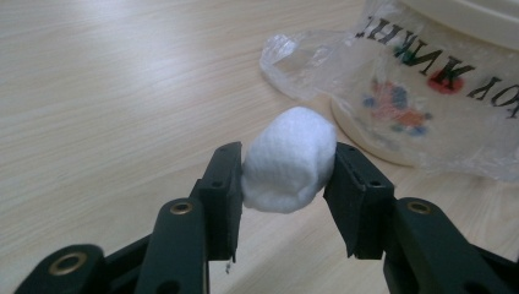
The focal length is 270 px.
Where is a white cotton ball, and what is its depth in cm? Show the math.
Location: (290, 161)
Edge pixels: (249, 147), (331, 176)
Span in the image = √((331 - 249)² + (176 - 147)²) = 87 px
Real span ≈ 3.1 cm
Depth = focal length × real span / span in the image = 270 × 3.1 / 87 = 9.6 cm
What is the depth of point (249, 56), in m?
0.321
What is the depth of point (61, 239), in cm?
16.4
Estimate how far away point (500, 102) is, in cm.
17.5
